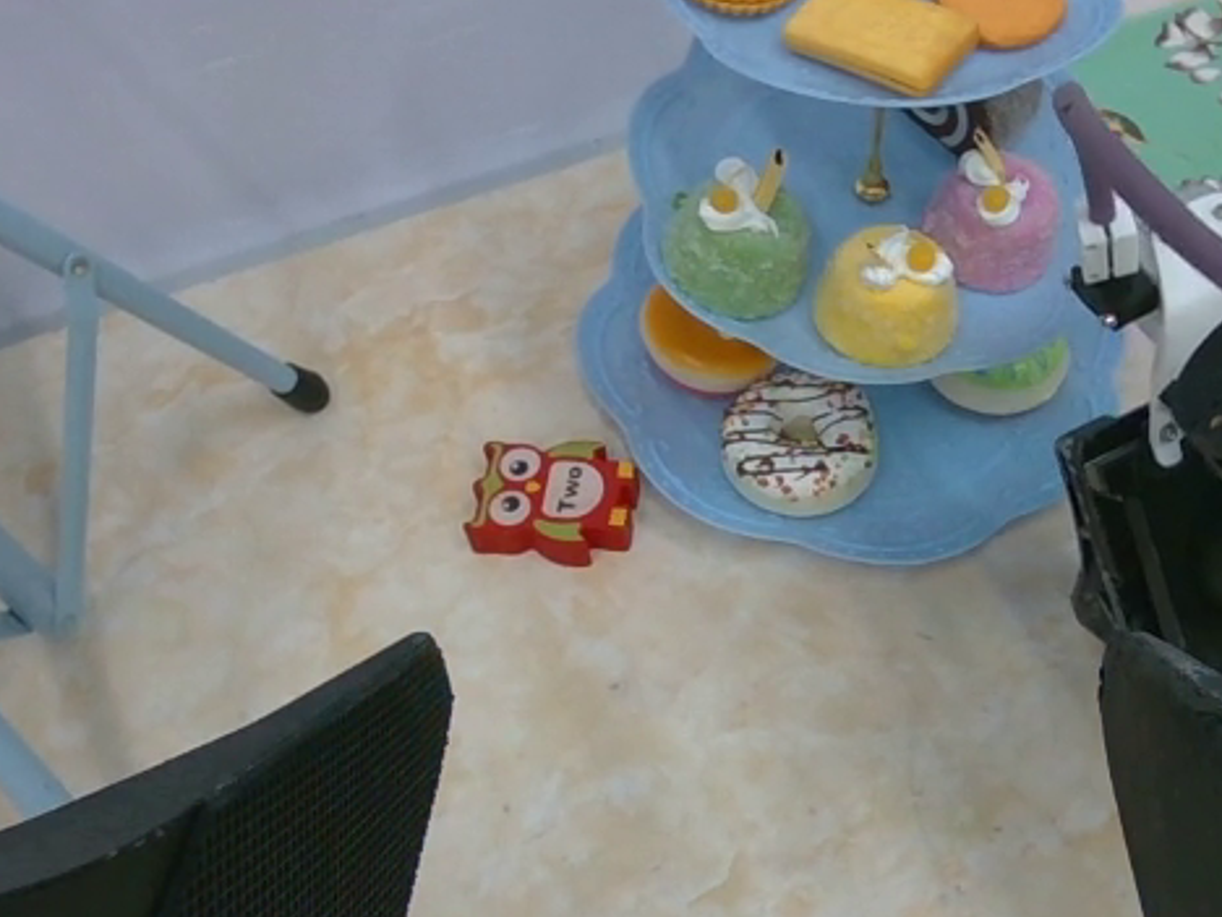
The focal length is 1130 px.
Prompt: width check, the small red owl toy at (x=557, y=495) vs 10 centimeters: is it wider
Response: no

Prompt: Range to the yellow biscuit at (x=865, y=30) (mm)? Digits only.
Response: 354

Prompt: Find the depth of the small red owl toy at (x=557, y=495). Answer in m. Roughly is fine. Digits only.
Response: 0.49

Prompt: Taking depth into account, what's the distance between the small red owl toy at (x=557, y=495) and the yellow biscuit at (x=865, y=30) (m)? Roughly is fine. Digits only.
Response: 0.23

